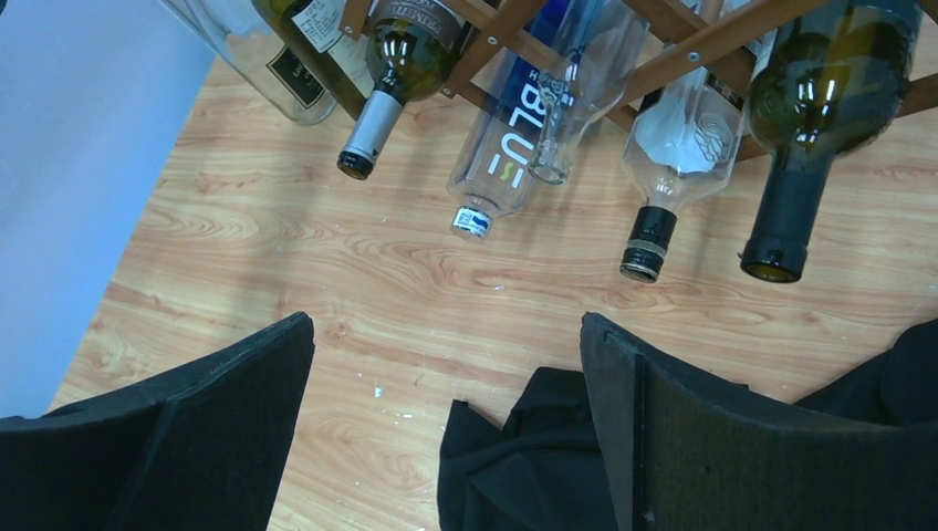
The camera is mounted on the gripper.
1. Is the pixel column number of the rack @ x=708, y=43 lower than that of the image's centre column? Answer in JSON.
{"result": "no"}
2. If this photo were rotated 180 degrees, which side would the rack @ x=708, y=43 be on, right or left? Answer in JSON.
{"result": "left"}
